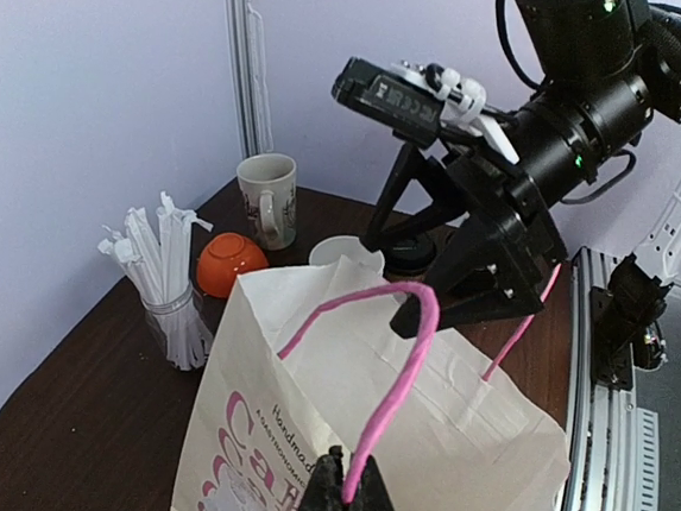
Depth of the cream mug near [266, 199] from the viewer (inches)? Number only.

21.9

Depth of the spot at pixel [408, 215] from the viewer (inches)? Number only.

29.2

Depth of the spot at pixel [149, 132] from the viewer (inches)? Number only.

23.4

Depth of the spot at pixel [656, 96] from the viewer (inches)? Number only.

7.1

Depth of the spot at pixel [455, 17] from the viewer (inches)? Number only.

21.4

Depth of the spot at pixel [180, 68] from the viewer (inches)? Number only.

24.0

